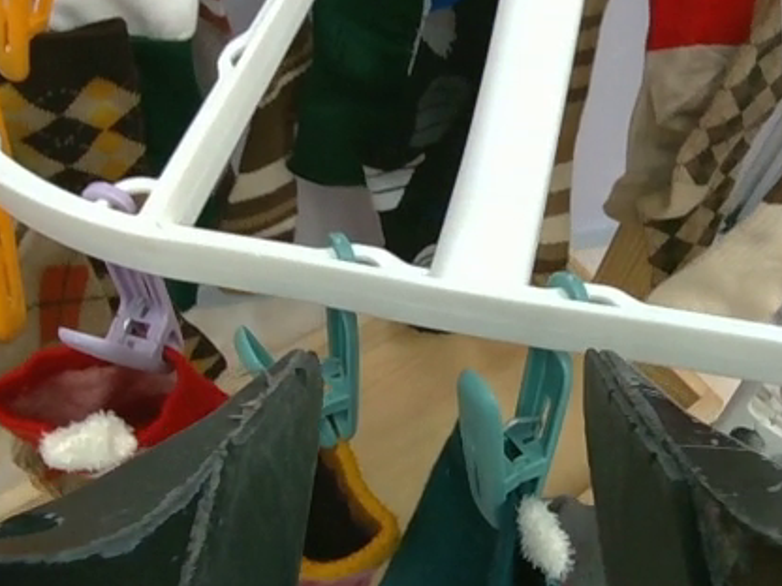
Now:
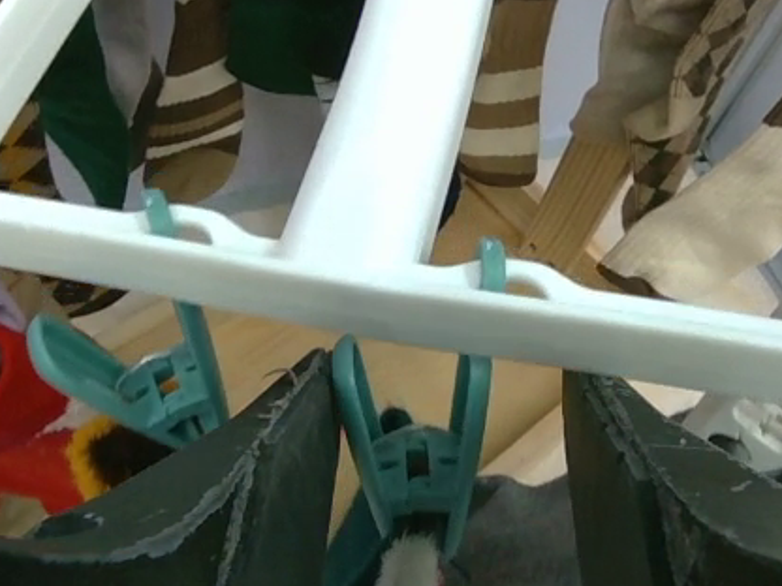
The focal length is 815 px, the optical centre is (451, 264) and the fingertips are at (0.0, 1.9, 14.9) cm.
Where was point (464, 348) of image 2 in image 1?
[558, 344]
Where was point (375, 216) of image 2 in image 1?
[495, 250]
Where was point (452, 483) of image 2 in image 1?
[540, 456]
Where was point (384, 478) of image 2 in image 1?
[501, 459]
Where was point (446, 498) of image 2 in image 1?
[540, 468]
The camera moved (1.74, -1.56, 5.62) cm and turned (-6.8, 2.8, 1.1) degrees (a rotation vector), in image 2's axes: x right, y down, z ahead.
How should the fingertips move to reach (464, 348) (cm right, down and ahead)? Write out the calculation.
Same point in image 1: (558, 344)
Lens distortion: small
Corrected for the turn = (558, 344) rotated by (6.8, -2.8, -1.1) degrees = (518, 245)
Disparity in y = 245 - 348 = -103 px
Pixels from centre = 245 - 264 = -19 px
Depth = (focal length * move down - pixels from centre * move ahead) / disparity = (815 * (-1.56) - (-19) * 5.62) / (-103) = (-1271.4 - (-106.78)) / (-103) = -1164.62 / (-103) = 11.3 cm
Right of the camera = (x - centre x) * depth / focal length = (464 - 451) * 11.3 / 815 = 0.2 cm
Down from the camera = (y - centre y) * depth / focal length = (348 - 264) * 11.3 / 815 = 1.2 cm
Offset = (right, down, depth) - fingertips = (0.2, 1.2, 11.3) - (0.0, 1.9, 14.9) = (0.2, -0.7, -3.6) cm
Between the fingers? no
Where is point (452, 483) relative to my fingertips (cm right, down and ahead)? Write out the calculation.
Same point in image 1: (540, 456)
Lens distortion: small
Corrected for the turn = (540, 456) rotated by (6.8, -2.8, -1.1) degrees = (501, 354)
Disparity in y = 354 - 483 = -129 px
Pixels from centre = 354 - 264 = 90 px
Depth = (focal length * move down - pixels from centre * move ahead) / disparity = (815 * (-1.56) - 90 * 5.62) / (-129) = (-1271.4 - 505.8) / (-129) = -1777.2 / (-129) = 13.8 cm
Right of the camera = (x - centre x) * depth / focal length = (452 - 451) * 13.8 / 815 = 0.0 cm
Down from the camera = (y - centre y) * depth / focal length = (483 - 264) * 13.8 / 815 = 3.7 cm
Offset = (right, down, depth) - fingertips = (0.0, 3.7, 13.8) - (0.0, 1.9, 14.9) = (0.0, 1.8, -1.1) cm
Between the fingers? yes
